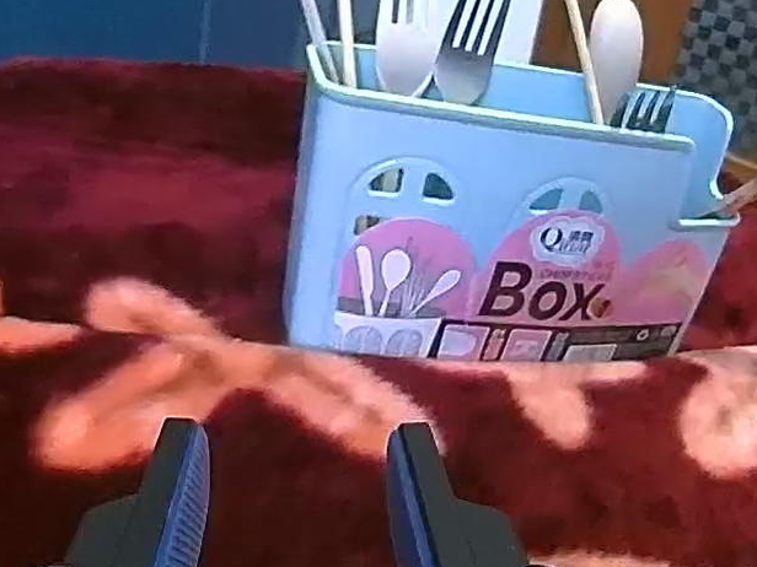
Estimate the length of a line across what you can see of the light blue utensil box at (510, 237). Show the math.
Actual size ≈ 12.5 cm
Edges: (498, 358), (529, 65)
Size in pixels = sqrt((529 - 498)^2 + (358 - 65)^2) = 295 px
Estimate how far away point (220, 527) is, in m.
0.215
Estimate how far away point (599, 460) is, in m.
0.252
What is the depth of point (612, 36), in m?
0.290
